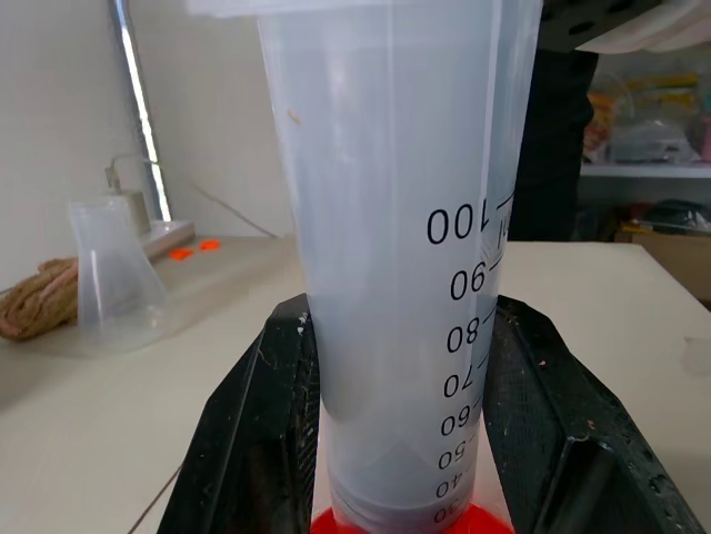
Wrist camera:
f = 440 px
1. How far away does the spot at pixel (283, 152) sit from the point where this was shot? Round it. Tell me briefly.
Close to 3in.
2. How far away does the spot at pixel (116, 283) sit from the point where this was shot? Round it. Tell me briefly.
Close to 16in.
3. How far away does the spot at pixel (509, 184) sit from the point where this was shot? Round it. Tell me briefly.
Close to 3in.
